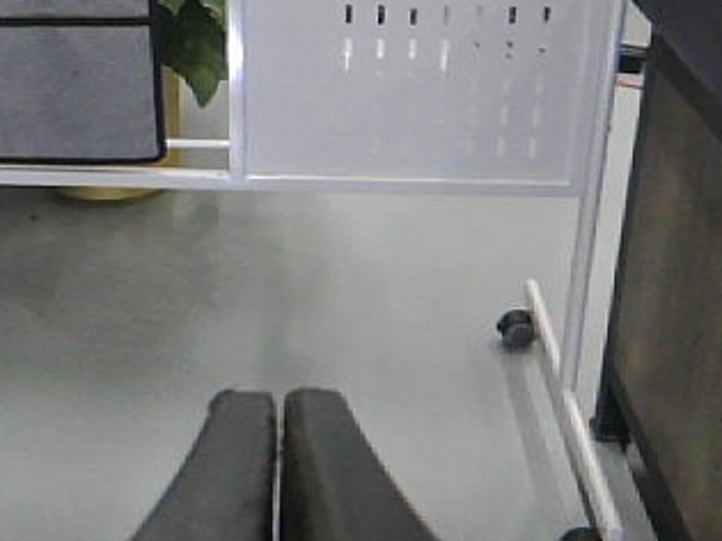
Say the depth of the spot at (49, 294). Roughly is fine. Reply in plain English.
About 2.0 metres.
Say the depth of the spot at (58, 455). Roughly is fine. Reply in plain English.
About 1.6 metres.
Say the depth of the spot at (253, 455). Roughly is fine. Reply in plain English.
About 0.1 metres.
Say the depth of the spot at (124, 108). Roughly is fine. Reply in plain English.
About 1.4 metres.
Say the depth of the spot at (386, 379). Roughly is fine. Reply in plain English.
About 1.8 metres.
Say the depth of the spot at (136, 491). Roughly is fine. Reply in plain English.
About 1.5 metres.
